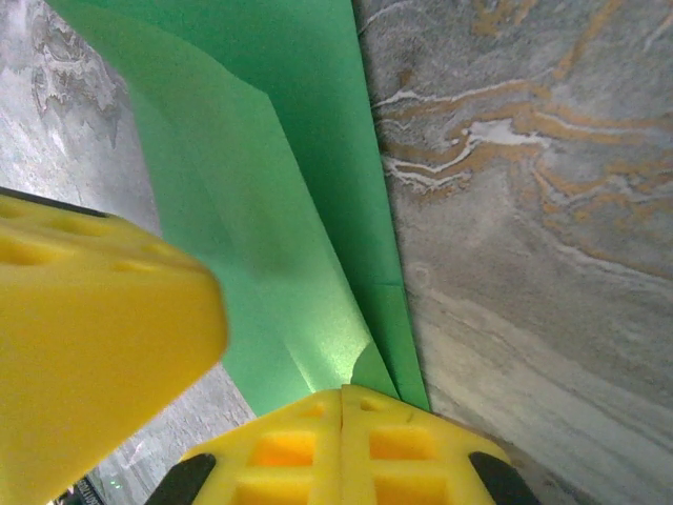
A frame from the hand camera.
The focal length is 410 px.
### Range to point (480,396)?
72 millimeters, roughly.

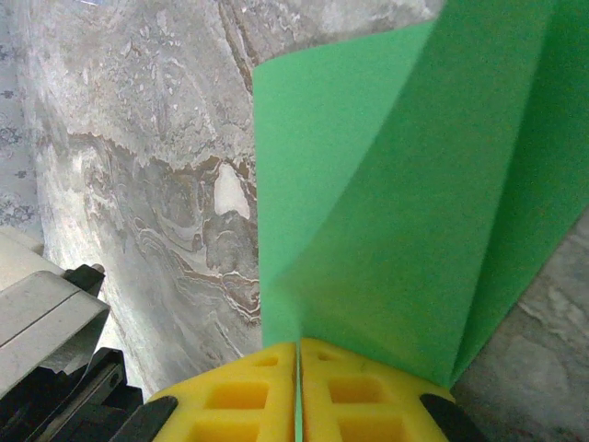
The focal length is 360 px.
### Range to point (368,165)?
71 millimeters, roughly.

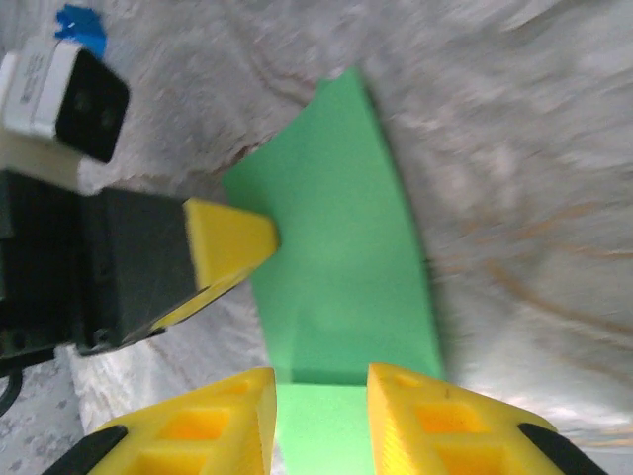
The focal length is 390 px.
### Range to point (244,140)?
178 millimeters, roughly.

